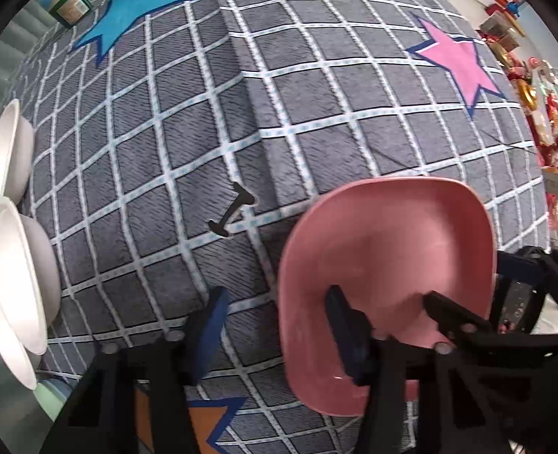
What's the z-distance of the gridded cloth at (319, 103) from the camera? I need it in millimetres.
Close to 136 millimetres.

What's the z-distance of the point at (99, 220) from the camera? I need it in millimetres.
Close to 139 millimetres.

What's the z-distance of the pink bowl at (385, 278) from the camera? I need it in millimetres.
Close to 150 millimetres.

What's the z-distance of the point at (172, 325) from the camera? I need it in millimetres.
Close to 141 millimetres.

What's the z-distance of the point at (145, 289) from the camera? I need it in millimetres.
Close to 140 millimetres.

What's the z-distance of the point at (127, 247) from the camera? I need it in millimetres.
Close to 139 millimetres.

